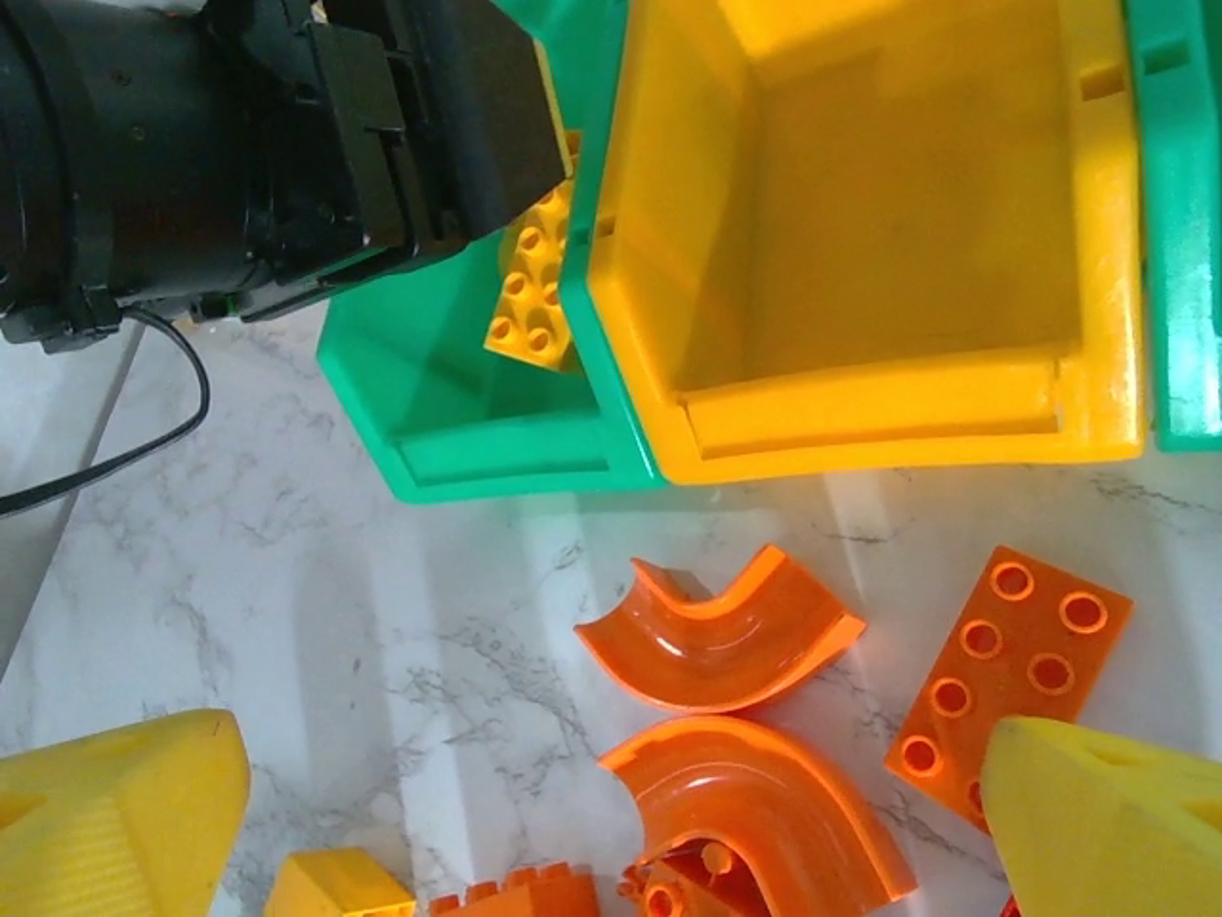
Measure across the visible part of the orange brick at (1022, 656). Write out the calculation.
Physical size ≈ 6.2 cm
Opposite edges: (945, 803), (1067, 574)
Apparent size = √((1067 − 945)² + (803 − 574)²) = 259 px
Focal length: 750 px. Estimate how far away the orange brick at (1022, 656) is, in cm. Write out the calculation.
Depth = focal length × physical size ÷ apparent size = 750 × 6.2 ÷ 259 = 18.0 cm
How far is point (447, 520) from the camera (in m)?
0.318
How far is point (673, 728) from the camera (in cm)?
21.6
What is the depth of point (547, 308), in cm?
25.5
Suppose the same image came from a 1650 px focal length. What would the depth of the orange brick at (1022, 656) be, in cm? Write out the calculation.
Depth = focal length × physical size ÷ apparent size = 1650 × 6.2 ÷ 259 = 39.5 cm
